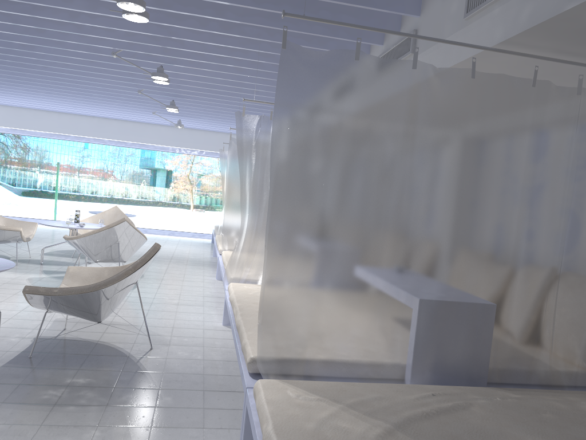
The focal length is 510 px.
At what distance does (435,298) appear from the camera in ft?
7.93

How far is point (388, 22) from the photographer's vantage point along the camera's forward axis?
369cm

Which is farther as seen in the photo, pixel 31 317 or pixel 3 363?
pixel 31 317

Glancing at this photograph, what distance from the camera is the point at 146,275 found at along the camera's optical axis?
6.38m

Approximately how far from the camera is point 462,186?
2.40 meters

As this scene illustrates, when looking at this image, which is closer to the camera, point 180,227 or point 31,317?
point 31,317

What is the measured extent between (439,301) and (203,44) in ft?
11.6

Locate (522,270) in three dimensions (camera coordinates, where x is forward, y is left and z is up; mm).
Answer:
(2498, -1128, -249)

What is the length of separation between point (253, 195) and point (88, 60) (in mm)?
3058

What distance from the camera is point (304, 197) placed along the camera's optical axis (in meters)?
2.28

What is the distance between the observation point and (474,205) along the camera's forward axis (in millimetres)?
2445

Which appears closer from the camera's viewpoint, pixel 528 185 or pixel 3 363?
pixel 528 185

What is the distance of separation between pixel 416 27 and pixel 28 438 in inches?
127

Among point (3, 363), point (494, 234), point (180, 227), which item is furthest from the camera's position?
point (180, 227)

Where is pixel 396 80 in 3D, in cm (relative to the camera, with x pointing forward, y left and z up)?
(234, -48, 64)

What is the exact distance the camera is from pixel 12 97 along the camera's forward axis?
9364 millimetres

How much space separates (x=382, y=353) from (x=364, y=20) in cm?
242

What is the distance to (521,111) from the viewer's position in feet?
8.02

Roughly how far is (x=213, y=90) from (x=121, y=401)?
502 centimetres

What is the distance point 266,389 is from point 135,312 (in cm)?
284

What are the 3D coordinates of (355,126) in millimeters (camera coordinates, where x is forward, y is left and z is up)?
(2317, -284, 425)

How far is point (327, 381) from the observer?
2.20 m

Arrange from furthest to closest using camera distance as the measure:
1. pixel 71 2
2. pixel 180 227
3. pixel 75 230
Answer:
pixel 180 227 → pixel 75 230 → pixel 71 2
